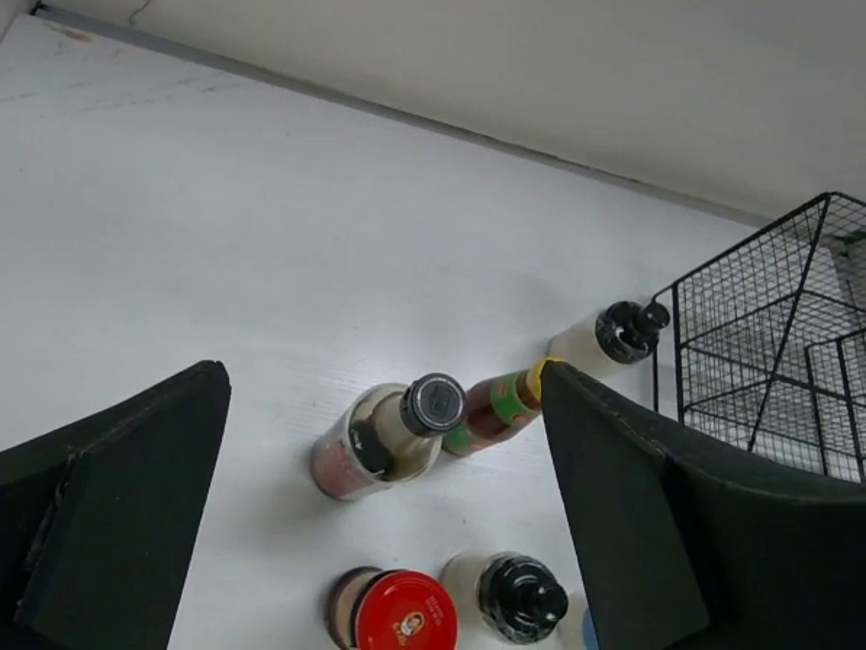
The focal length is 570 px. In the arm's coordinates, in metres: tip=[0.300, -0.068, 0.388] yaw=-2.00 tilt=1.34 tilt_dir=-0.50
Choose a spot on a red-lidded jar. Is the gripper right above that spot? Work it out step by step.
Red-lidded jar: pixel (380, 610)
Going straight down, the gripper lands at: (262, 513)
Error right in the picture ≈ 0.067 m
Error up in the picture ≈ -0.067 m
Picture right, in the arm's axes = (cos(yaw), sin(yaw)) = (cos(-2.00), sin(-2.00)) = (-0.416, -0.909)
Picture up, in the arm's axes = (-sin(yaw), cos(yaw)) = (0.909, -0.416)
Move = error right × picture right + error up × picture up = 0.067 × (-0.416, -0.909) + (-0.067) × (0.909, -0.416) = (-0.089, -0.033) m
New position = tip + move = (0.300, -0.068) + (-0.089, -0.033) = (0.211, -0.101) m
Length of the move = √((-0.089)² + (-0.033)²) = 0.095 m
Lined up (within 0.02 m)? 0.095 ≥ 0.02, so no
